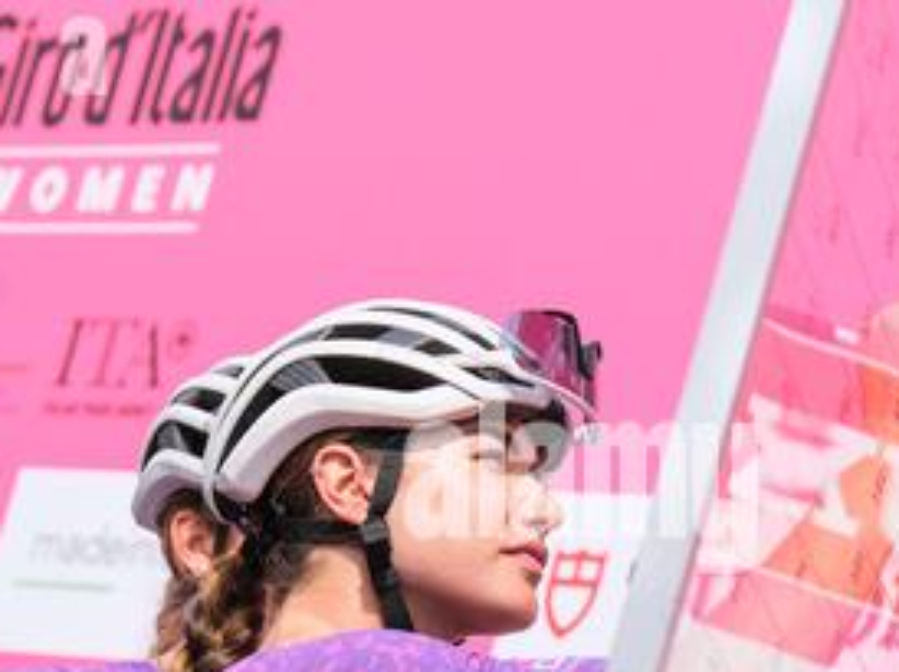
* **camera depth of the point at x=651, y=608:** 2.1 meters.
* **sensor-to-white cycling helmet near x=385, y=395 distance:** 2.8 meters.
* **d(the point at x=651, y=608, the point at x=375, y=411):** 0.8 meters.
